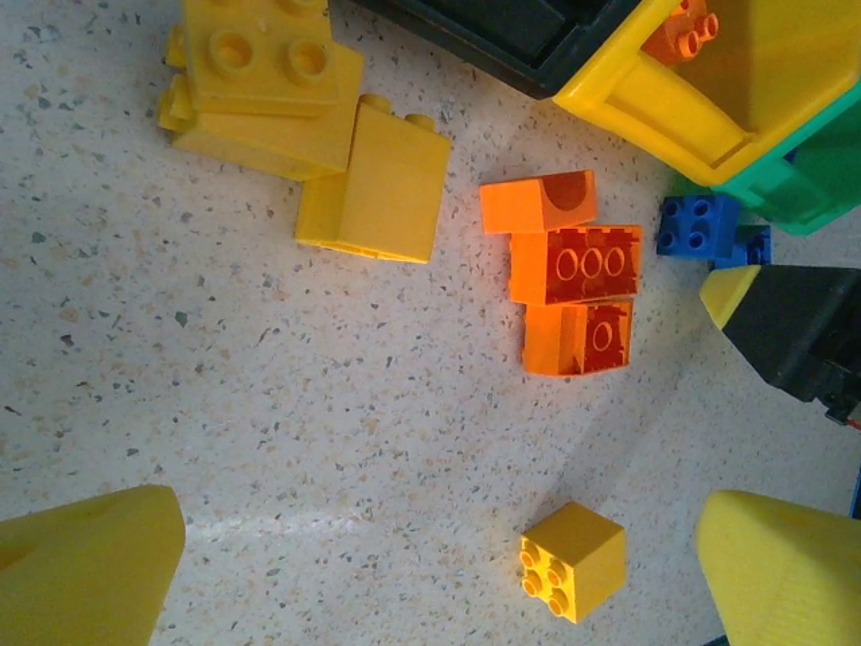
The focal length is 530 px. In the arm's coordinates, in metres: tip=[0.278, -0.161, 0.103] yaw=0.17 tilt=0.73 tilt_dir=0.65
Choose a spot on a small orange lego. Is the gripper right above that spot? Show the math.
Small orange lego: at (545, 202)
Spot straight below the gripper: (258, 394)
Error right in the picture ≈ 0.094 m
Error up in the picture ≈ 0.061 m
Picture right, in the arm's axes = (cos(yaw), sin(yaw)) = (cos(0.17), sin(0.17)) = (0.986, 0.169)
Picture up, in the arm's axes = (-sin(yaw), cos(yaw)) = (-0.169, 0.986)
Move = error right × picture right + error up × picture up = 0.094 × (0.986, 0.169) + 0.061 × (-0.169, 0.986) = (0.082, 0.076) m
Target = tip + move = (0.278, -0.161) + (0.082, 0.076) = (0.360, -0.085) m
Length of the move = √(0.082² + 0.076²) = 0.112 m
Lined up (within 0.02 m)? 0.112 ≥ 0.02, so no
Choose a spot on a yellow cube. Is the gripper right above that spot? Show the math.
Yellow cube: at (572, 552)
Spot straight below the gripper: (258, 394)
Error right in the picture ≈ 0.129 m
Error up in the picture ≈ -0.092 m
Picture right, in the arm's axes = (cos(yaw), sin(yaw)) = (cos(0.17), sin(0.17)) = (0.986, 0.169)
Picture up, in the arm's axes = (-sin(yaw), cos(yaw)) = (-0.169, 0.986)
Move = error right × picture right + error up × picture up = 0.129 × (0.986, 0.169) + (-0.092) × (-0.169, 0.986) = (0.143, -0.069) m
Target = tip + move = (0.278, -0.161) + (0.143, -0.069) = (0.421, -0.230) m
Length of the move = √(0.143² + (-0.069)²) = 0.159 m
Lined up (within 0.02 m)? 0.159 ≥ 0.02, so no
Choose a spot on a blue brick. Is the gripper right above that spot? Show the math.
Blue brick: at (697, 222)
Spot straight below the gripper: (258, 394)
Error right in the picture ≈ 0.217 m
Error up in the picture ≈ 0.057 m
Picture right, in the arm's axes = (cos(yaw), sin(yaw)) = (cos(0.17), sin(0.17)) = (0.986, 0.169)
Picture up, in the arm's axes = (-sin(yaw), cos(yaw)) = (-0.169, 0.986)
Move = error right × picture right + error up × picture up = 0.217 × (0.986, 0.169) + 0.057 × (-0.169, 0.986) = (0.204, 0.093) m
Target = tip + move = (0.278, -0.161) + (0.204, 0.093) = (0.482, -0.068) m
Length of the move = √(0.204² + 0.093²) = 0.224 m
Lined up (within 0.02 m)? 0.224 ≥ 0.02, so no
